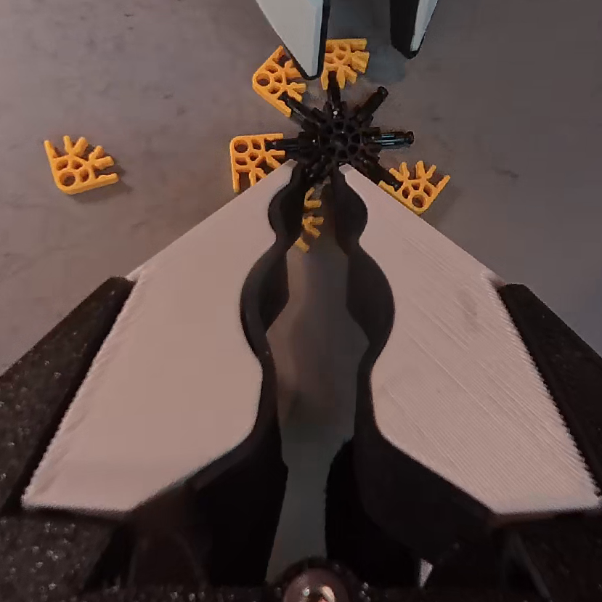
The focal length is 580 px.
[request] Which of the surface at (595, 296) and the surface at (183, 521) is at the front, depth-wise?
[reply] The surface at (183, 521).
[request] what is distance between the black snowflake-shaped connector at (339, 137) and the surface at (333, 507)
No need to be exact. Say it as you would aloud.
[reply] Nine centimetres.
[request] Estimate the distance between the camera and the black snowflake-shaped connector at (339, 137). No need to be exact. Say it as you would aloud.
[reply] Fifteen centimetres.
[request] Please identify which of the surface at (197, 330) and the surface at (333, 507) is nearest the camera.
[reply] The surface at (197, 330).
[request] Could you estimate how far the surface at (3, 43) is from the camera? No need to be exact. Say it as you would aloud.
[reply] Fifteen centimetres.
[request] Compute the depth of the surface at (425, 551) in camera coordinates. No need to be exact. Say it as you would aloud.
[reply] Eight centimetres.
